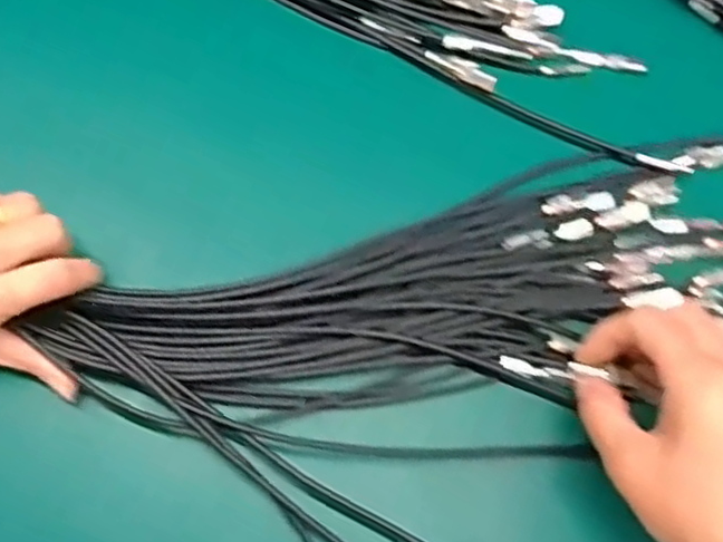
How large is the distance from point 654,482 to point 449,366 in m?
0.105

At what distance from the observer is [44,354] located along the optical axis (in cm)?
34.3

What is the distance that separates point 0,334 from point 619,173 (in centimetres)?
33.2

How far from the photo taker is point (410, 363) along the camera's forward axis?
1.257ft

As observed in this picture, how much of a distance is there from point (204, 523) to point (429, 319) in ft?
0.567

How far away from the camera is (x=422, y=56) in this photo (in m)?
0.436

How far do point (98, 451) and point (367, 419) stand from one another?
0.149m

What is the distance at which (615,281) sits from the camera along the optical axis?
15.56 inches

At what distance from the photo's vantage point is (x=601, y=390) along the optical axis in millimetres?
364

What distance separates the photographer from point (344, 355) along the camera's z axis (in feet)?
1.237

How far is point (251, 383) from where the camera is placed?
371 millimetres

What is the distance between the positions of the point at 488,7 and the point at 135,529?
356mm

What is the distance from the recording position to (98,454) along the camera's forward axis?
394 mm

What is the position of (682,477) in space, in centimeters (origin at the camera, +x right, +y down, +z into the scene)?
(12.1, 8.0, 31.6)

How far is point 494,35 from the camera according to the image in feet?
1.448

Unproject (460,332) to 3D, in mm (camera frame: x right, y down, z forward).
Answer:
(45, 30, 381)

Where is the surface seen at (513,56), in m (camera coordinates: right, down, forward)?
(0.083, -0.123, 0.442)

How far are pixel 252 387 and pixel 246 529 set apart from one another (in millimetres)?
99
